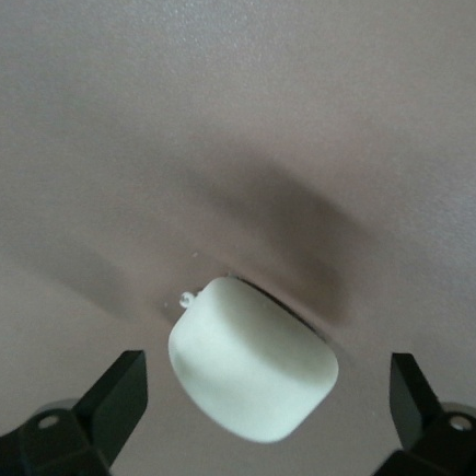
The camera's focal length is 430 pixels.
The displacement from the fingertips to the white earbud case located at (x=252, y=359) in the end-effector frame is 5 millimeters to the left, 14 millimeters up and 14 millimeters back.
